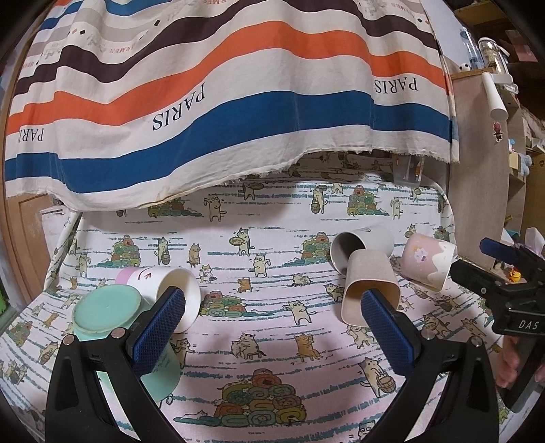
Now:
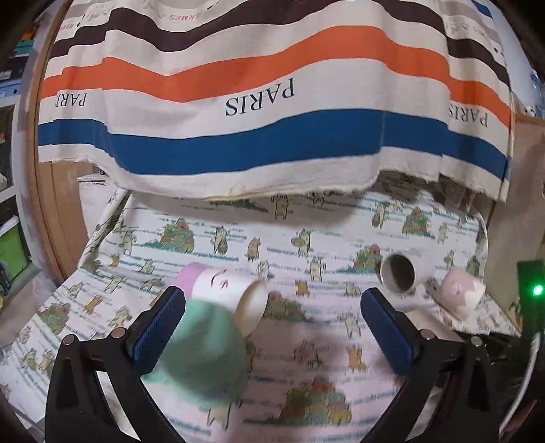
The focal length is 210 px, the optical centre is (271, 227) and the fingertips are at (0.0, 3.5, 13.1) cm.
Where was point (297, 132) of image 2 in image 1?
[207, 127]
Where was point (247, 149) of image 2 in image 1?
[170, 155]
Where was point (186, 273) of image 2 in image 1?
[123, 275]
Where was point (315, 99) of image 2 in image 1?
[222, 95]
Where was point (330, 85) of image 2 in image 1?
[234, 79]
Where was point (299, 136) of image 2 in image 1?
[209, 130]
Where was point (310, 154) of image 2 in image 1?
[222, 144]
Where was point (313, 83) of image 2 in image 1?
[220, 82]
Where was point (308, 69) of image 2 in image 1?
[216, 71]
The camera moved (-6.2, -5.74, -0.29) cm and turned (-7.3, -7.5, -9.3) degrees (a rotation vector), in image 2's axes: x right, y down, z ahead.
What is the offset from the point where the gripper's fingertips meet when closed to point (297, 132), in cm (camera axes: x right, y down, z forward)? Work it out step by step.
Match in image 1: (207, 127)
Lens distortion: too large to triangulate
Depth by eye ~ 24.4 cm
Right of the camera ~ 3.3 cm
Down from the camera ~ -12.1 cm
Offset = (right, down, depth) - fingertips = (3.3, -12.1, 24.4) - (0.0, 3.5, 13.1) = (3.3, -15.6, 11.3) cm
If I closed now, would that point be between the fingertips? no
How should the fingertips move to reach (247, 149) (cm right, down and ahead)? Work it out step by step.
Match in image 1: (170, 155)
Lens distortion: too large to triangulate
Depth by eye ~ 28.7 cm
Right of the camera ~ -3.5 cm
Down from the camera ~ -11.3 cm
Offset = (right, down, depth) - fingertips = (-3.5, -11.3, 28.7) - (0.0, 3.5, 13.1) = (-3.5, -14.8, 15.6) cm
If I closed now, would that point be between the fingertips? no
